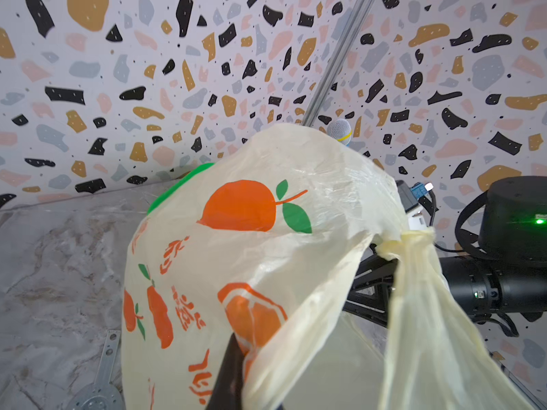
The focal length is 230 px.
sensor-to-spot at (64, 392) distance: 26.8 cm
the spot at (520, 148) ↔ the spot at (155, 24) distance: 76.5 cm
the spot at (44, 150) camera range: 38.5 cm
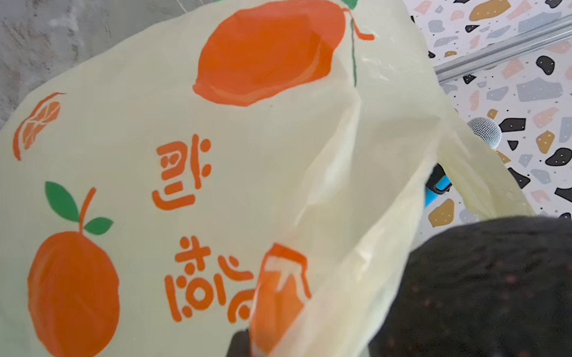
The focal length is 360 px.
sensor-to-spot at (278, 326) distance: 9.1 cm
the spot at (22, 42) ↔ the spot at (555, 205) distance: 84.0 cm
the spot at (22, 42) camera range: 25.5 cm
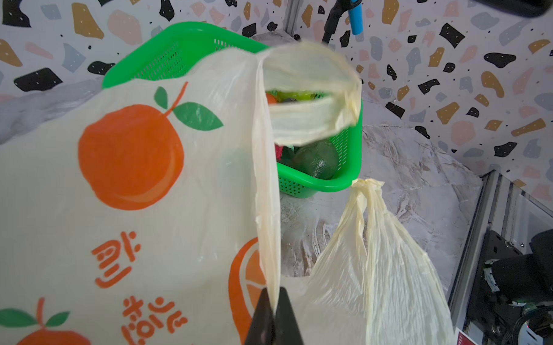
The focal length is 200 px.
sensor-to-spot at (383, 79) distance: 62.7 cm
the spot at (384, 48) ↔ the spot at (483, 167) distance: 40.9 cm
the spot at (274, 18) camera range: 68.3 cm
